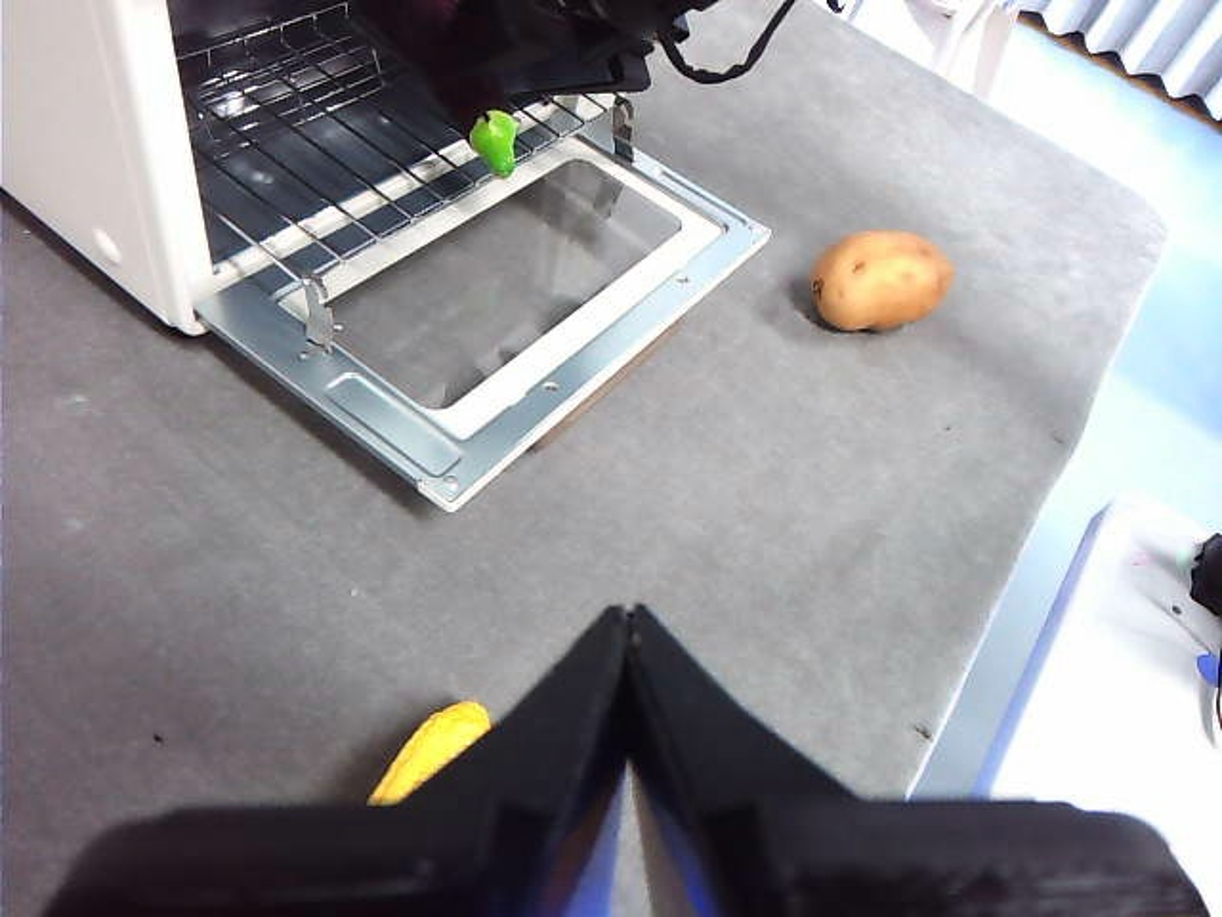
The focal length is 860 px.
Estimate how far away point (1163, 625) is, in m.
0.49
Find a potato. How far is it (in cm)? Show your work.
Pixel: (884, 277)
Endpoints: (812, 280), (951, 280)
Span in pixels = 951 - 812 = 139 px
Actual span ≈ 8.9 cm
Depth = focal length * actual span / span in pixels = 860 * 8.9 / 139 = 55.1 cm
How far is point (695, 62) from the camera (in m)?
0.74
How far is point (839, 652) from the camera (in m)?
0.43
